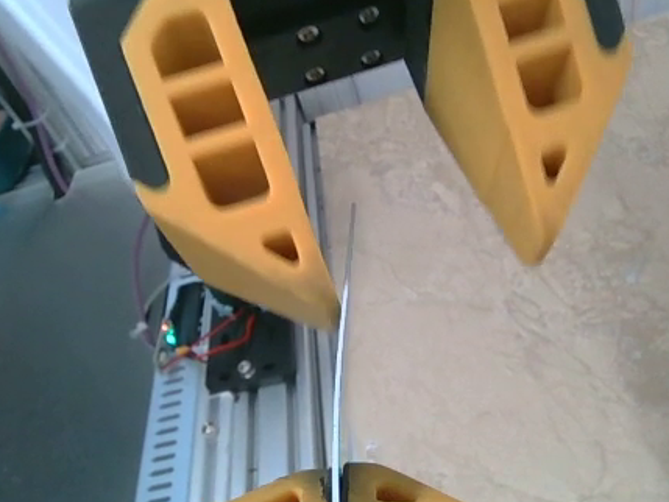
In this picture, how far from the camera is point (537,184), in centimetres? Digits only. 10.6
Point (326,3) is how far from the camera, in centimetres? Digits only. 14.6
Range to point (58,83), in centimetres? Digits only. 41.4
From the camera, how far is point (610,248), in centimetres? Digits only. 45.3
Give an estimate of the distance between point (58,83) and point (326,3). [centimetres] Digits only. 32.9
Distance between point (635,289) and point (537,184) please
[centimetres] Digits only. 36.4
